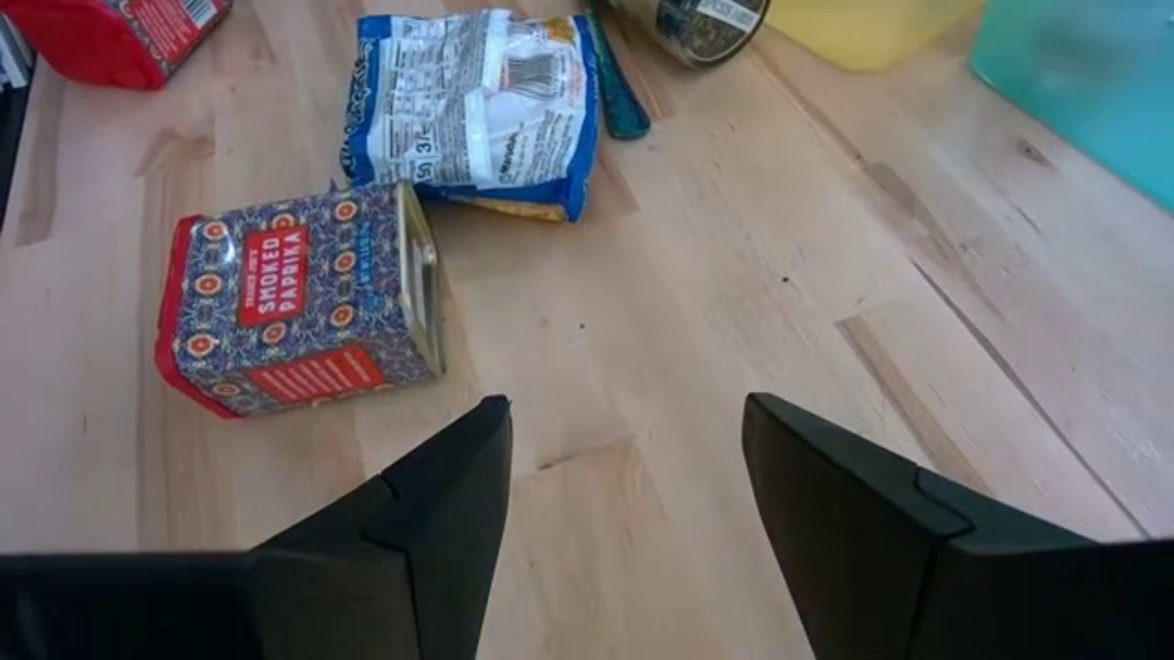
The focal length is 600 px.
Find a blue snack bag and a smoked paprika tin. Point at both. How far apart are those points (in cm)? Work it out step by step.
Blue snack bag: at (474, 92), depth ≈ 24.7 cm
Smoked paprika tin: at (299, 318), depth ≈ 18.7 cm
Difference in the image plane ≈ 10.4 cm
Depth difference = 24.7 - 18.7 = 6.0 cm
Distance = √(difference in the image plane² + depth difference²) = √(10.4² + 6.0²) = 12.0 cm
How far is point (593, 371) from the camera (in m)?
0.219
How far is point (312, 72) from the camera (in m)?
0.320
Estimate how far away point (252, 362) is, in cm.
18.1
